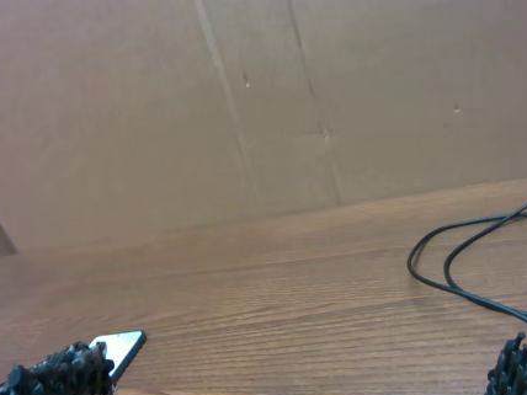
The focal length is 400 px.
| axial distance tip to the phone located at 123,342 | 28.7 centimeters |
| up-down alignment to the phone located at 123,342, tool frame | 25.0 centimeters down |
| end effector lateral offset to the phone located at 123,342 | 20.9 centimeters to the left |
